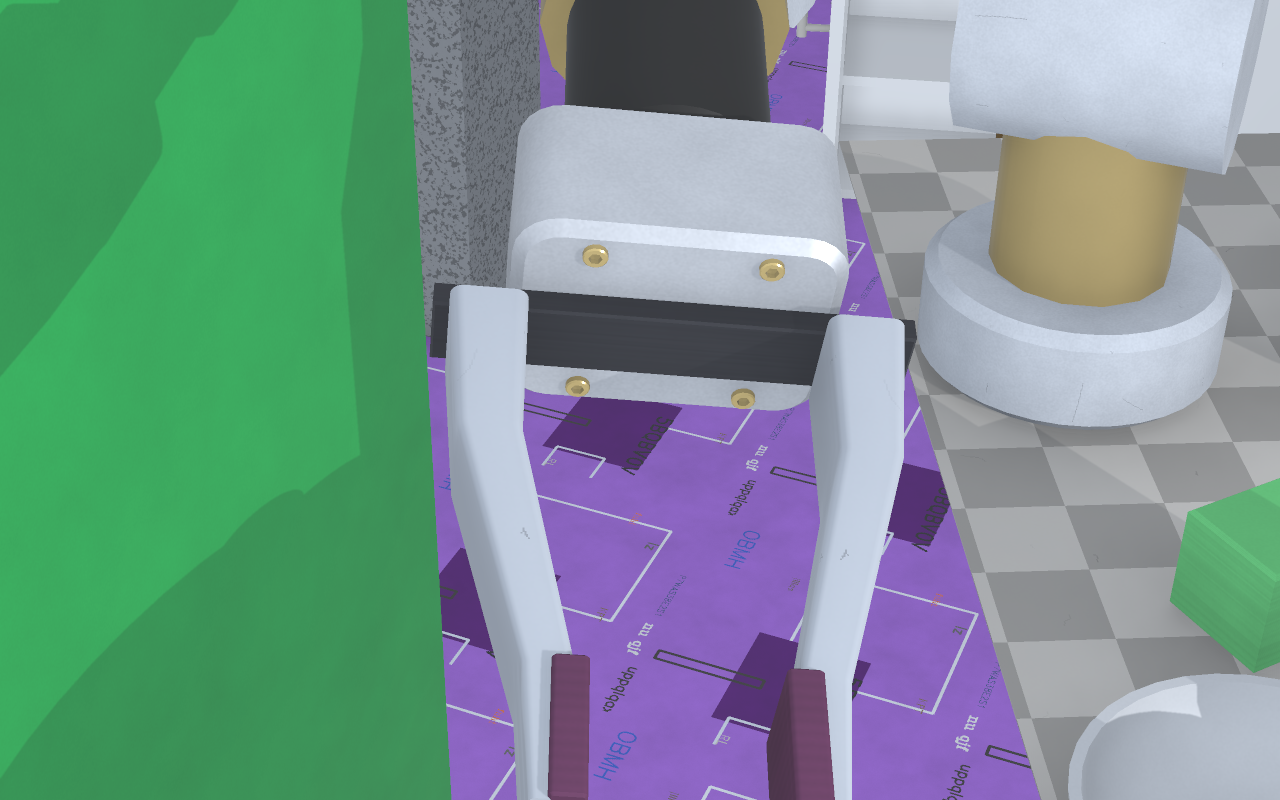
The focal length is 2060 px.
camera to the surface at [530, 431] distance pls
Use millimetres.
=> ~2205 mm
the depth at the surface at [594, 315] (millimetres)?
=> ~395 mm
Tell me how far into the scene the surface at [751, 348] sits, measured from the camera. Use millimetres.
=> ~402 mm
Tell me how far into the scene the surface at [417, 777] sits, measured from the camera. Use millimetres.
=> ~938 mm
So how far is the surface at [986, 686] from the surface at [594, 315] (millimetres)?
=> ~1545 mm
